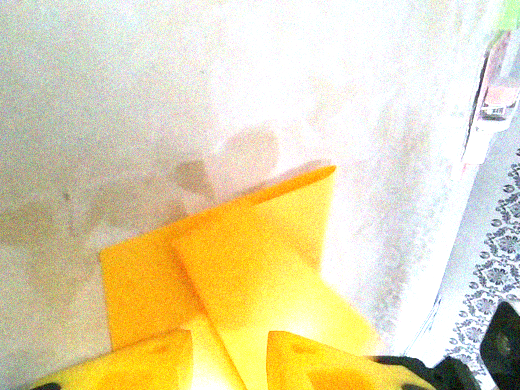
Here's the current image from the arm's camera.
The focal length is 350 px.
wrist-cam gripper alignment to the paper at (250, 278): Right 7 millimeters / up 7 millimeters
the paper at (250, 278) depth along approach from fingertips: 22 millimeters
